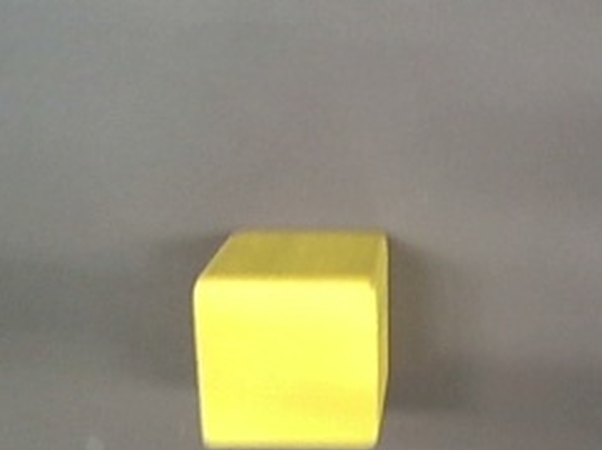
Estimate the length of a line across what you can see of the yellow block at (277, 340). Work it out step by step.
True size ~ 5.1 cm
Edges: (197, 340), (386, 340)
Apparent size = 386 - 197 = 189 px
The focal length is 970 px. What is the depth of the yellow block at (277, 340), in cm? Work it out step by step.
Distance from the camera = focal length * true size / apparent size = 970 * 5.1 / 189 = 26.2 cm
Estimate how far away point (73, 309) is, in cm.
31.1
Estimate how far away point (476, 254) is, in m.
0.304
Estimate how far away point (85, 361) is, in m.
0.315
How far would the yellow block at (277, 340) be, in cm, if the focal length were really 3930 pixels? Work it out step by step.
Distance from the camera = focal length * true size / apparent size = 3930 * 5.1 / 189 = 106.0 cm
